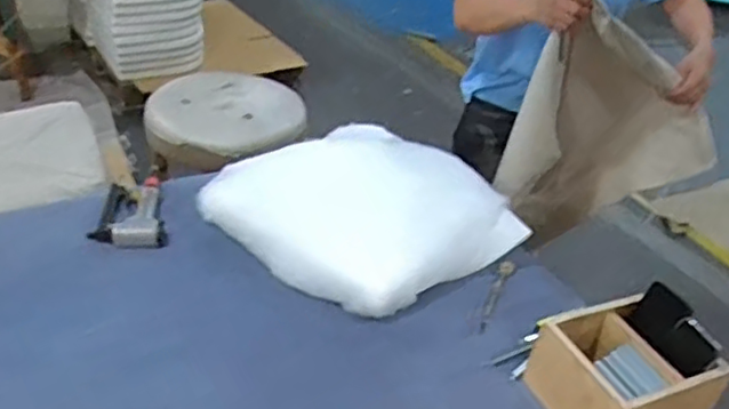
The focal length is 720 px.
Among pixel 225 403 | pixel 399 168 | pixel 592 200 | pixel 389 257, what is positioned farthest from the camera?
pixel 592 200

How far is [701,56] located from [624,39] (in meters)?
0.360

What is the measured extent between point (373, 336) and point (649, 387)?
46.7 cm

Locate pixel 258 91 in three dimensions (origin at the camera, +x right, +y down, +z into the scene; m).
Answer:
(-0.327, -0.348, 2.234)

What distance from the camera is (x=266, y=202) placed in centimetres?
158.3

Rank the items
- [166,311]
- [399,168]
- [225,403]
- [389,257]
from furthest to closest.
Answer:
[399,168]
[389,257]
[166,311]
[225,403]

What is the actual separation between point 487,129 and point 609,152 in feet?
1.169

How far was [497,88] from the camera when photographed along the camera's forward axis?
2041 mm

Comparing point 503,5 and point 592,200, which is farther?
point 592,200

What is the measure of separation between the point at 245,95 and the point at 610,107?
1.063m

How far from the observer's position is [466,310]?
1401mm

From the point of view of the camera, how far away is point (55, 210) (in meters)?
1.466

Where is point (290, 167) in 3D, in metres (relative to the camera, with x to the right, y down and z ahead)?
(-0.171, -0.086, 1.672)

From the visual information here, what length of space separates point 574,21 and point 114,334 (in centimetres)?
113.4

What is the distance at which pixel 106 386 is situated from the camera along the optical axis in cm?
115.8

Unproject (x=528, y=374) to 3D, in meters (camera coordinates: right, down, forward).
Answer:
(0.284, 0.294, 1.250)

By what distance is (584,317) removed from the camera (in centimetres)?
125.1

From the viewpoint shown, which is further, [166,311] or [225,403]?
[166,311]

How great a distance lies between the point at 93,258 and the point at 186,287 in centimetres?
18.7

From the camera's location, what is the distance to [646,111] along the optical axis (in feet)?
6.186

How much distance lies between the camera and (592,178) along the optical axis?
199.3 centimetres

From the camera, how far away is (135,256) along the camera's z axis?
140.3 centimetres

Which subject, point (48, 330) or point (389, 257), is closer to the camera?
point (48, 330)
